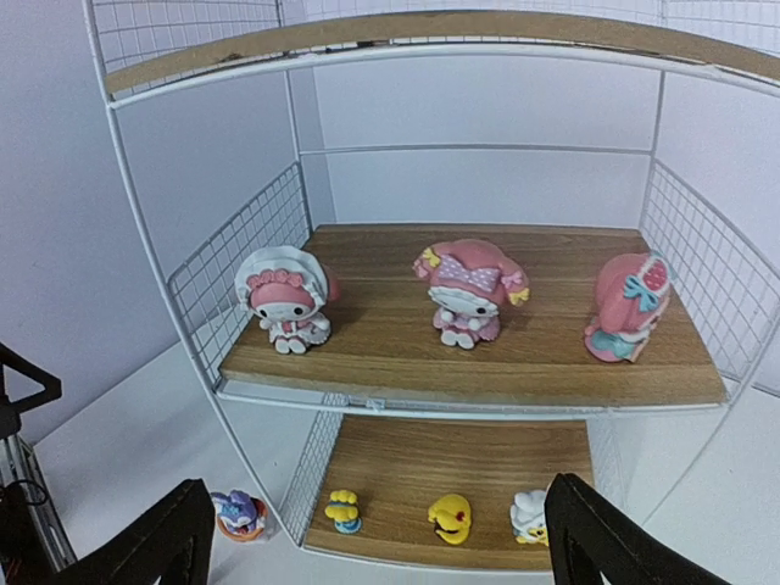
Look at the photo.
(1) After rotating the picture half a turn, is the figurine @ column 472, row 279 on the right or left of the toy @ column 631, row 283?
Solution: Right.
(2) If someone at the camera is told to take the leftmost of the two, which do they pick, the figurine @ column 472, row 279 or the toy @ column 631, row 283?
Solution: The figurine.
